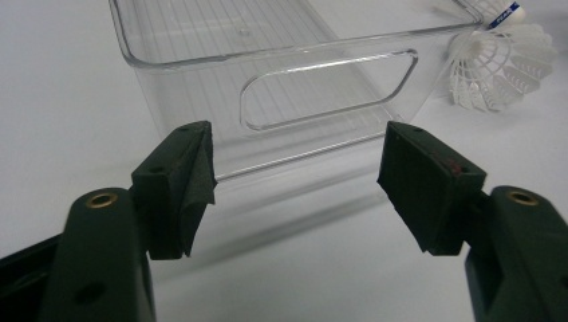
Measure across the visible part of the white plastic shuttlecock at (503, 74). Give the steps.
Physical size ~ 5.8 cm
Edge pixels: (503, 26), (503, 105)
Size in pixels = 105 - 26 = 79 px
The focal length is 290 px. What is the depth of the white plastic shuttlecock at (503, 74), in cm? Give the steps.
Distance from the camera = focal length * physical size / size in pixels = 290 * 5.8 / 79 = 21.3 cm
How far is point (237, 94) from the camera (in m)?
0.110
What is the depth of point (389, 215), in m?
0.163
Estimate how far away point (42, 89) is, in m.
0.183
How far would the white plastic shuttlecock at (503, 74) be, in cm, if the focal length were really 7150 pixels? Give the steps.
Distance from the camera = focal length * physical size / size in pixels = 7150 * 5.8 / 79 = 524.9 cm
